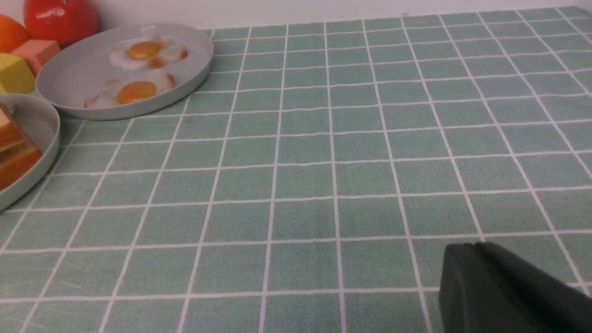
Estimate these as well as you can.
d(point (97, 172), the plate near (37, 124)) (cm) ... 10.4
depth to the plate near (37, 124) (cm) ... 40.6
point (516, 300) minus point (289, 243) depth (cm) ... -20.4
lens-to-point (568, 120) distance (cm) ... 36.9
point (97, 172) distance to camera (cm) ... 36.1
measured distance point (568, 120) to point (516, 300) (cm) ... 34.6
